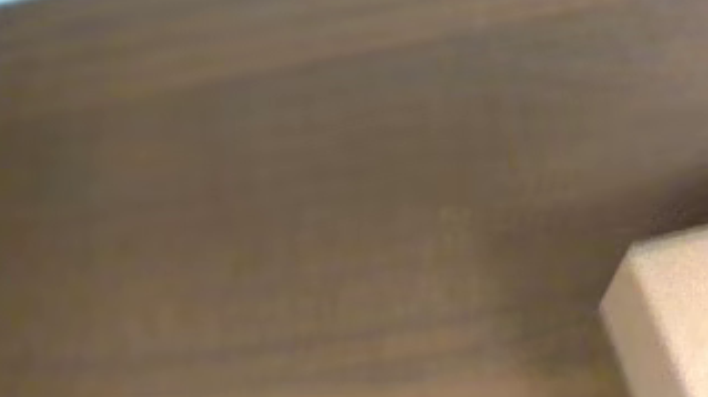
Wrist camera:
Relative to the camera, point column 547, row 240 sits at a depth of 498 mm.
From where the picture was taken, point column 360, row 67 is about 588 mm away.
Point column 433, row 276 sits 498 mm from the camera.
